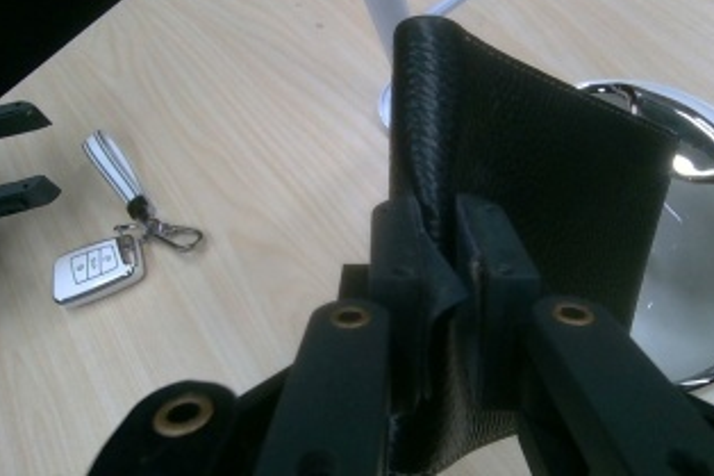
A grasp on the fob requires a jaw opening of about thirty-seven millimetres.
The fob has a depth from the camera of three hundred forty-three millimetres.
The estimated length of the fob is sixty-nine millimetres.
